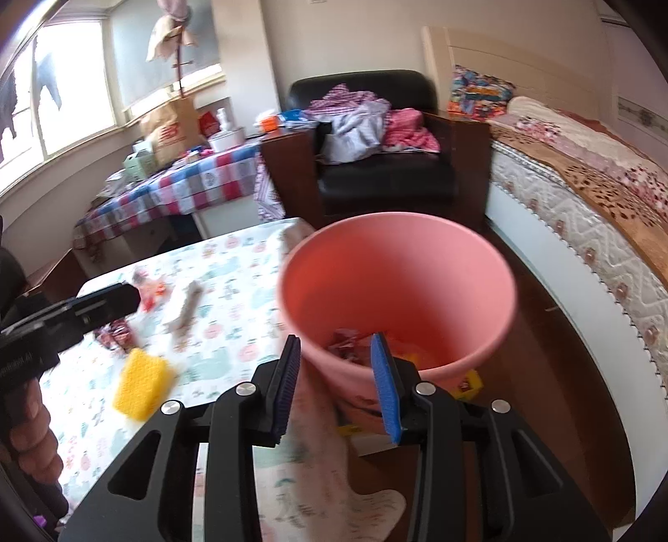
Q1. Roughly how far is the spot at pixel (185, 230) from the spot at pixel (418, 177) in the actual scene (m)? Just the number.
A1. 1.514

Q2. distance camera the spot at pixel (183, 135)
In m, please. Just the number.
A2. 1.067

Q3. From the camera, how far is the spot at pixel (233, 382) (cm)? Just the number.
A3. 20.3

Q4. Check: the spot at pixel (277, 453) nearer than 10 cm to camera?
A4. No.

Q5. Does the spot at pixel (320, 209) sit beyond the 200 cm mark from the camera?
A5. No.

